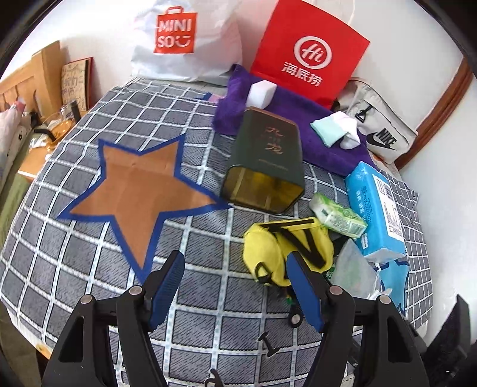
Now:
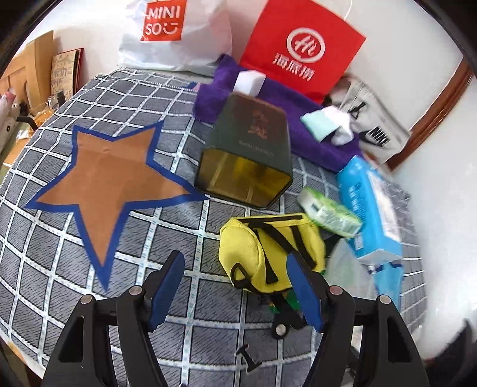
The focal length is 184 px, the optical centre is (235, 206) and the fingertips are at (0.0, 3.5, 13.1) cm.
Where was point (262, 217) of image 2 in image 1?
[279, 222]
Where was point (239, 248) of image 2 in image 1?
[261, 249]
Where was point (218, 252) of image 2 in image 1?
[243, 253]
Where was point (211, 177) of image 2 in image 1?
[233, 188]
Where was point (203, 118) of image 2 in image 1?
[222, 131]
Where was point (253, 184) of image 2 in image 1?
[270, 193]
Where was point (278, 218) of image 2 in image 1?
[292, 222]
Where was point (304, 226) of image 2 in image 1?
[315, 229]
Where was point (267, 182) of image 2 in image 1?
[282, 190]
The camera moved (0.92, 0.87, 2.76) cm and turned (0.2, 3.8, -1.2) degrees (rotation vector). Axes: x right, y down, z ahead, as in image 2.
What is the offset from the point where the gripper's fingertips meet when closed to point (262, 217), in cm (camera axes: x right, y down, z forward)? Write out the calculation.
Match in image 1: (279, 222)
Lens distortion: small
Corrected for the turn = (279, 222) rotated by (-0.2, -3.8, 1.2) degrees = (266, 223)
Parallax in y = 223 - 217 = 6 px, too small to triangulate
Depth by eye ≈ 17.7 cm
Right of the camera = (x - centre x) · depth / focal length = (262 - 235) · 17.7 / 184 = 2.6 cm
Down from the camera = (y - centre y) · depth / focal length = (217 - 206) · 17.7 / 184 = 1.1 cm
From the fingertips = (right, down, depth) - fingertips = (2.6, 1.1, 17.7) - (0.0, 3.5, 13.1) = (2.6, -2.4, 4.6) cm
Between the fingers? no
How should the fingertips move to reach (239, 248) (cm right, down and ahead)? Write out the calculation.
Match in image 1: (261, 249)
Lens distortion: small
Corrected for the turn = (261, 249) rotated by (-0.2, -3.8, 1.2) degrees = (248, 250)
Parallax in x = 248 - 239 = 9 px, too small to triangulate
Depth by eye ≈ 13.7 cm
Right of the camera = (x - centre x) · depth / focal length = (239 - 235) · 13.7 / 184 = 0.3 cm
Down from the camera = (y - centre y) · depth / focal length = (248 - 206) · 13.7 / 184 = 3.1 cm
From the fingertips = (right, down, depth) - fingertips = (0.3, 3.1, 13.7) - (0.0, 3.5, 13.1) = (0.3, -0.4, 0.6) cm
Between the fingers? maybe
